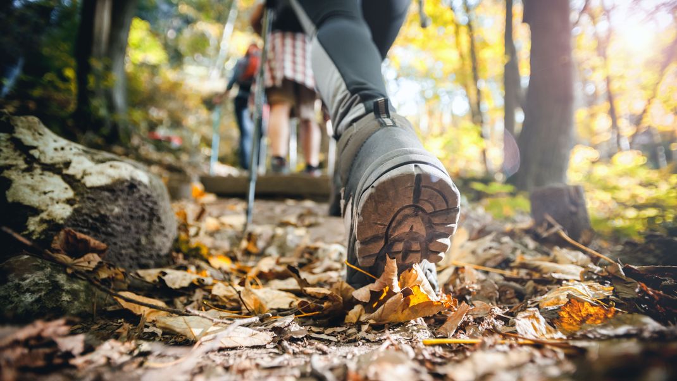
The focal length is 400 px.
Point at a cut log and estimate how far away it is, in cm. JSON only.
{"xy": [563, 210], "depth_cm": 164.8}
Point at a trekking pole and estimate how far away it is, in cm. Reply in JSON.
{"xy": [259, 116], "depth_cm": 172.6}
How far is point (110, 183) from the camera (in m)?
1.062
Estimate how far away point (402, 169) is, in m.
0.767
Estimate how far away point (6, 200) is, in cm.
92.1
